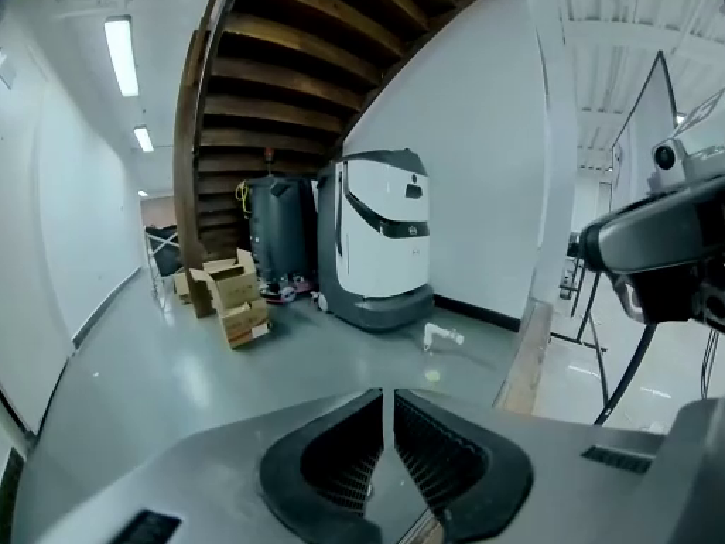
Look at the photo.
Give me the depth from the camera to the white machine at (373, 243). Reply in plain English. From the viewpoint of this photo, the white machine at (373, 243) is 112.3 centimetres away.
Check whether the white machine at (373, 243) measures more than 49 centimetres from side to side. yes
